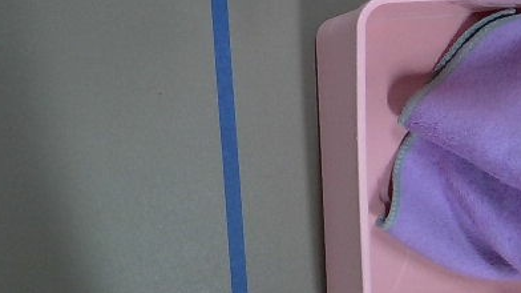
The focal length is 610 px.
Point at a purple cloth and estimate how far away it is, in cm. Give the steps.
Pixel: (500, 197)
Opposite edges: (490, 279), (520, 14)
Apparent span = √((520 − 490)² + (279 − 14)²) = 267 px
True span ≈ 16.4 cm
Depth = focal length × true span ÷ apparent span = 610 × 16.4 ÷ 267 = 37.5 cm
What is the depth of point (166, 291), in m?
0.39
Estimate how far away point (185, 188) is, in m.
0.38
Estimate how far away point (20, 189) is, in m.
0.37
